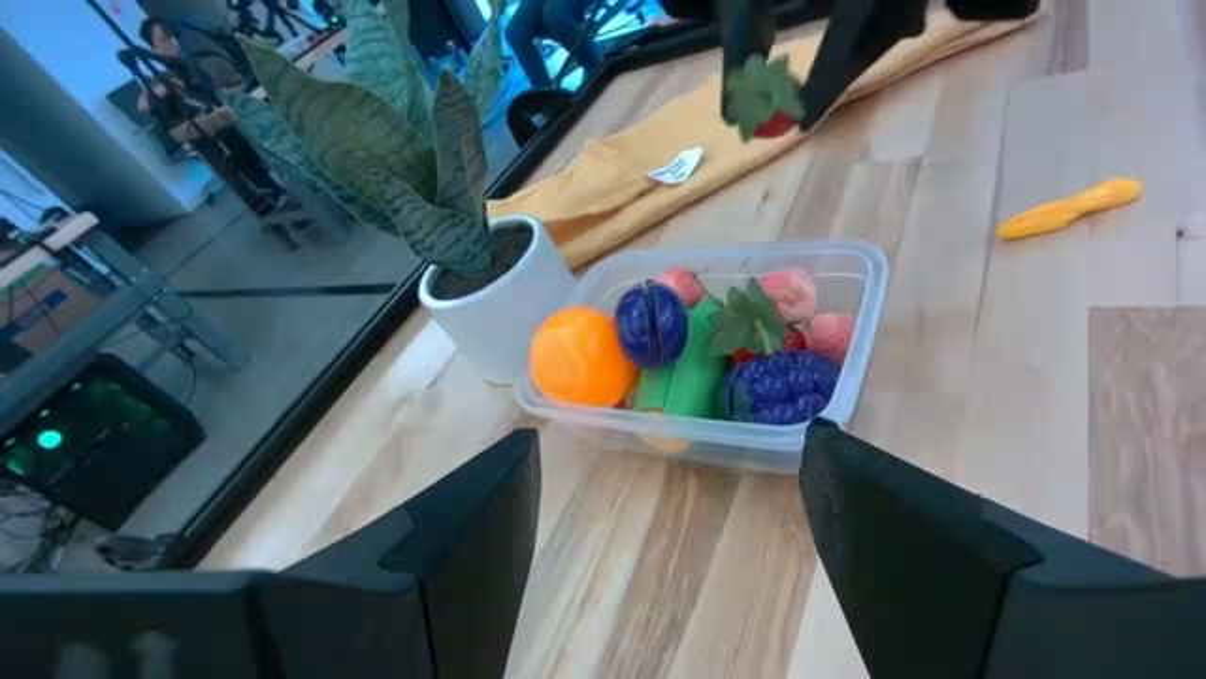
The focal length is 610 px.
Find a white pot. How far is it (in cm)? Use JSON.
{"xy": [492, 319], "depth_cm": 37.9}
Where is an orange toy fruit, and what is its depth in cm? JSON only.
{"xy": [579, 366], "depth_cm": 29.5}
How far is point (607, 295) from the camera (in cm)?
37.4
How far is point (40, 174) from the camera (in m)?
4.42
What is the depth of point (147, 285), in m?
2.67
